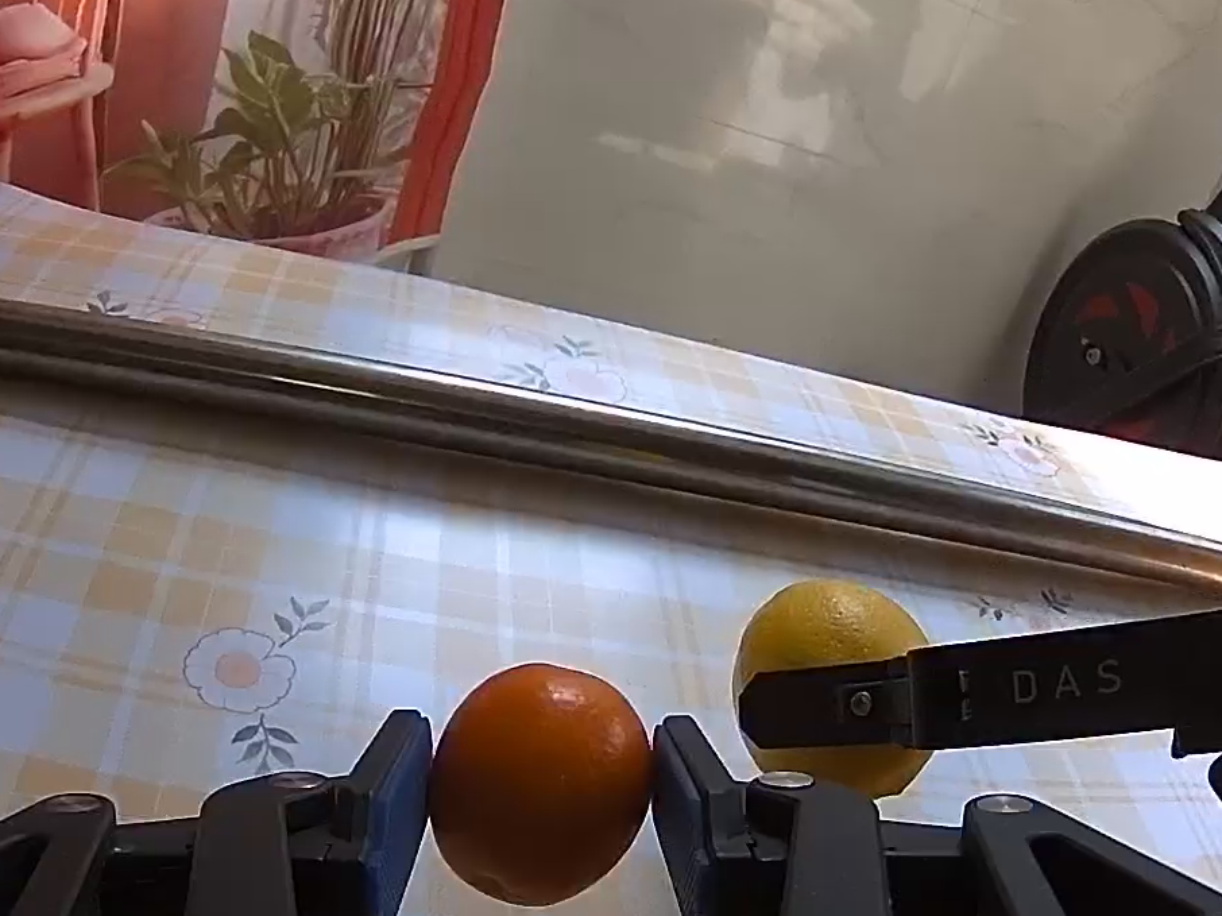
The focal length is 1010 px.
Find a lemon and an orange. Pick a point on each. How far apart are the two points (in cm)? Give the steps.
Lemon: at (820, 622), depth ≈ 24.6 cm
Orange: at (542, 762), depth ≈ 13.5 cm
Gap across the image ≈ 7.1 cm
Depth gap = 24.6 - 13.5 = 11.1 cm
Straight-line distance = sqrt(gap across the image^2 + depth gap^2) = sqrt(7.1^2 + 11.1^2) = 13.2 cm
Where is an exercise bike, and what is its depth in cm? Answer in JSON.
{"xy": [1172, 329], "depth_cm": 118.5}
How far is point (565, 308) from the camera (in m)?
1.56
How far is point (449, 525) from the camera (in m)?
0.35
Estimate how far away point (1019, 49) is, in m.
1.32
